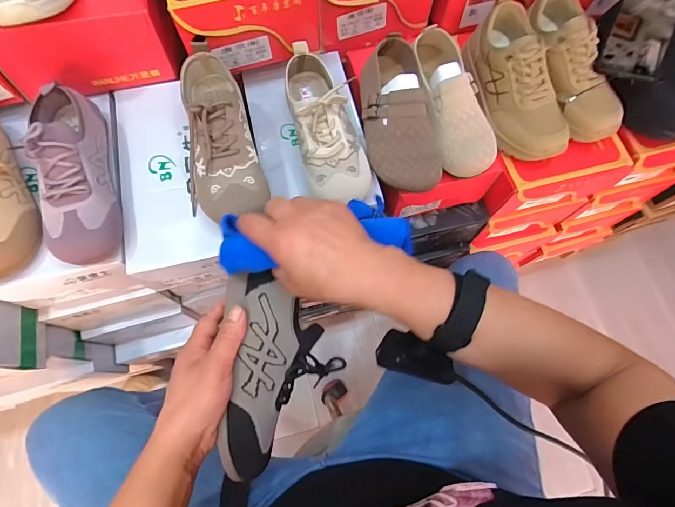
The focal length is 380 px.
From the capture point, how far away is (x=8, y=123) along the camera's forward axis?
0.481 m

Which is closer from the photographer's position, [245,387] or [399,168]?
[245,387]

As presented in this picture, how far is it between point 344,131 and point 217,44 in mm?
202

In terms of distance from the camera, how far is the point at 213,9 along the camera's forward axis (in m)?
0.460

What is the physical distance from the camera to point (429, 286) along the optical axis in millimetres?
290

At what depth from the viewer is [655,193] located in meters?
0.736

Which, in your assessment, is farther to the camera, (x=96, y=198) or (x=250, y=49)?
(x=250, y=49)

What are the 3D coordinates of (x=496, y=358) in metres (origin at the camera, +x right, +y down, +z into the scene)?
(0.124, 0.081, 0.293)

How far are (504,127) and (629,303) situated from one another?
842mm

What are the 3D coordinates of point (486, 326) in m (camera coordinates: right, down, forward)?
(0.115, 0.056, 0.290)

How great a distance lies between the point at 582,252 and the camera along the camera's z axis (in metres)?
1.043

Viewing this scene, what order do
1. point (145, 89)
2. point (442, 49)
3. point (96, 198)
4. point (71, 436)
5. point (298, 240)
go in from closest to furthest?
1. point (298, 240)
2. point (96, 198)
3. point (71, 436)
4. point (145, 89)
5. point (442, 49)

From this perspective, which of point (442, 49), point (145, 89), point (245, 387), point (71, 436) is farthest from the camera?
point (442, 49)

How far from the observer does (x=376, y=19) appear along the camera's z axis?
58.9 centimetres

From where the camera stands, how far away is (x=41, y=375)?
0.605 m

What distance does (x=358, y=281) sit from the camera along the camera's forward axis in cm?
29.2

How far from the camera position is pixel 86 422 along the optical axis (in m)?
0.489

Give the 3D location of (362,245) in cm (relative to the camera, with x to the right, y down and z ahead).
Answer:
(2.0, -0.6, 30.5)

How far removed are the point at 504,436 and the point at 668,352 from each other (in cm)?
92.5

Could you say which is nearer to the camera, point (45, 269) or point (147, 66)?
point (45, 269)

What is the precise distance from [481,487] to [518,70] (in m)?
0.508

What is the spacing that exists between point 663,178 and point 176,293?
87.4cm

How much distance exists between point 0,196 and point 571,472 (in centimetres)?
68.7
